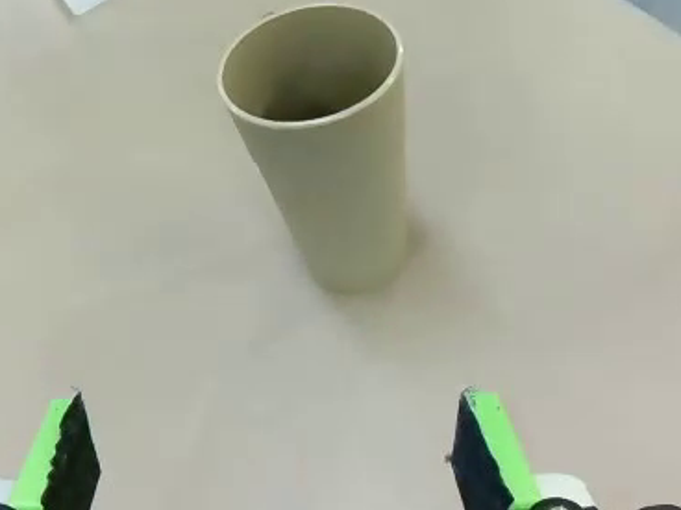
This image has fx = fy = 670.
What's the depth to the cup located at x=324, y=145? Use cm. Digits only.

29.6

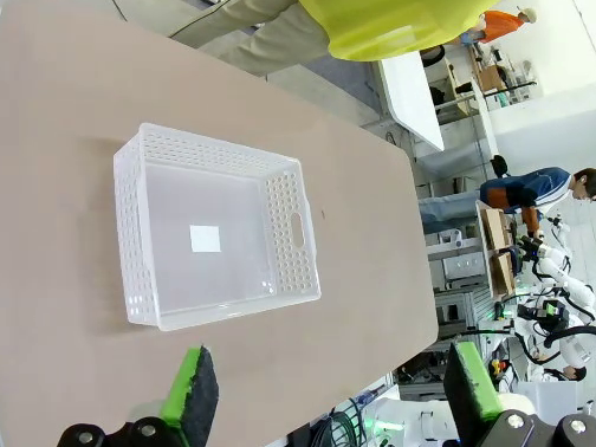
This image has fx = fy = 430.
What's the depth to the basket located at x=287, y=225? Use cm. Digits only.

66.0

